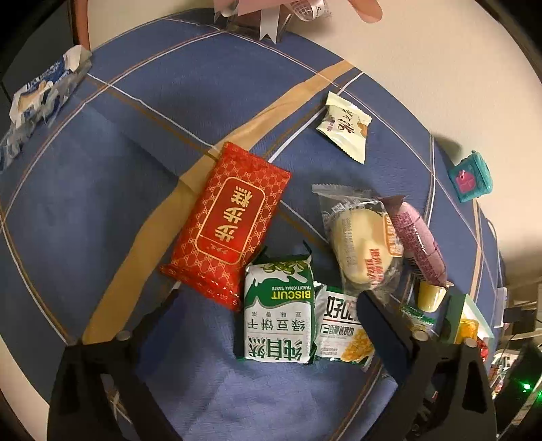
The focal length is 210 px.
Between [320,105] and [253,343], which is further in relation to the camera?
[320,105]

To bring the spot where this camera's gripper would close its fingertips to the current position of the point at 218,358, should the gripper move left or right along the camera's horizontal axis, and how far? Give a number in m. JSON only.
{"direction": "left", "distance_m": 0.035}

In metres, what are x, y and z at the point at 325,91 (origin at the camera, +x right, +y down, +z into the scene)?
(0.073, -0.189, 0.225)

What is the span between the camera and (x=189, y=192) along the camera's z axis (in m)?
0.144

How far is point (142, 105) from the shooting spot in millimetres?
151

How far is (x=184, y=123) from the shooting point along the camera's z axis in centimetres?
15.8

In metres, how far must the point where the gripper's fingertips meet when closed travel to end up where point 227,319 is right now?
0.037

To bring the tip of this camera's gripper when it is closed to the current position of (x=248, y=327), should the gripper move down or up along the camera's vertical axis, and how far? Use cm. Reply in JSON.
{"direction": "down", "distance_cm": 2.0}

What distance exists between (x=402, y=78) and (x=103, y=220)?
50.3 cm

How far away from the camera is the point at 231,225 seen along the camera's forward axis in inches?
5.41

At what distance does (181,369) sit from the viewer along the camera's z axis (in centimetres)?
11.1

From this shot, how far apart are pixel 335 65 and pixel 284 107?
0.665 feet

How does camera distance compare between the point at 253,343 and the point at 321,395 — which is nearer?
the point at 253,343

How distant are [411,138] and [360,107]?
0.112 m

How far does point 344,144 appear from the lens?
18.9 cm

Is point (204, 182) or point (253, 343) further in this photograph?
point (204, 182)

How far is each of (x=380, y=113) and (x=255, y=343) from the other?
340mm

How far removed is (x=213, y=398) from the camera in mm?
110

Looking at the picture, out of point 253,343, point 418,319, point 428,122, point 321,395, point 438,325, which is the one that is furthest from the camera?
point 428,122

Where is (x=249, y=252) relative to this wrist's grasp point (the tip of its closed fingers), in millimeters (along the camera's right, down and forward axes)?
(-14, -22, 6)

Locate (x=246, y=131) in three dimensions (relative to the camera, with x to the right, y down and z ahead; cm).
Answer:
(-2.1, -9.2, 17.2)

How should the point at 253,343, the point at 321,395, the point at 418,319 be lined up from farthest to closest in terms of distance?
the point at 418,319 → the point at 321,395 → the point at 253,343

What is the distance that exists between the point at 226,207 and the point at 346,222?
8.2 centimetres

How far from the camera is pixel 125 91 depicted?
0.150 meters

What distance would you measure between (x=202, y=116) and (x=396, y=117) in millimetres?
309

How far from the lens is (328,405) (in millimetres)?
129

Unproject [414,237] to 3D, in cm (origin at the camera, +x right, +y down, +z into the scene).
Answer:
(12.0, 0.4, 14.4)
